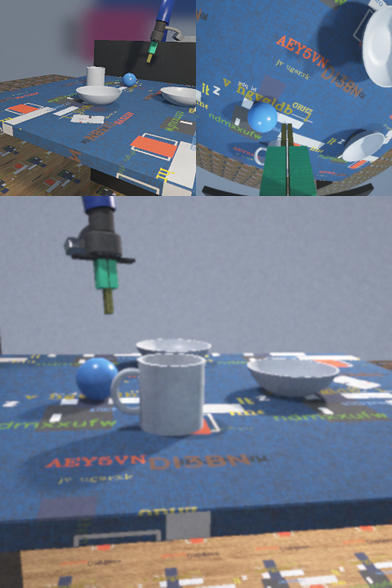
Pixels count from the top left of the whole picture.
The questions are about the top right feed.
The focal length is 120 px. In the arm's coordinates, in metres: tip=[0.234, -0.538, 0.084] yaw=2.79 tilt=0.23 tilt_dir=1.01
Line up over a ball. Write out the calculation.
Ball: pixel (262, 117)
Where the gripper would land: (289, 81)
Gap right in the image ≈ -0.051 m
Gap up in the image ≈ -0.047 m
Image right, in the arm's axes = (cos(yaw), sin(yaw)) = (cos(2.79), sin(2.79)) = (-0.939, 0.344)
Image up, in the arm's axes = (-sin(yaw), cos(yaw)) = (-0.344, -0.939)
Move = gap right * image right + gap up * image up = -0.051 * (-0.939, 0.344) + (-0.047) * (-0.344, -0.939) = (0.064, 0.027) m
New position = tip + move = (0.234, -0.538) + (0.064, 0.027) = (0.298, -0.511) m
Distance to move = sqrt(0.064^2 + 0.027^2) = 0.069 m
Already lined up (within 0.02 m)? 0.069 >= 0.02, so no
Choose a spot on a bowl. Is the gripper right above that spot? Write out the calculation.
Bowl: pixel (389, 46)
Where the gripper would land: (289, 81)
Gap right in the image ≈ 0.220 m
Gap up in the image ≈ 0.099 m
Image right, in the arm's axes = (cos(yaw), sin(yaw)) = (cos(2.79), sin(2.79)) = (-0.939, 0.344)
Image up, in the arm's axes = (-sin(yaw), cos(yaw)) = (-0.344, -0.939)
Move = gap right * image right + gap up * image up = 0.220 * (-0.939, 0.344) + 0.099 * (-0.344, -0.939) = (-0.241, -0.017) m
New position = tip + move = (0.234, -0.538) + (-0.241, -0.017) = (-0.007, -0.555) m
Distance to move = sqrt((-0.241)^2 + (-0.017)^2) = 0.242 m
Lined up (within 0.02 m)? 0.242 >= 0.02, so no
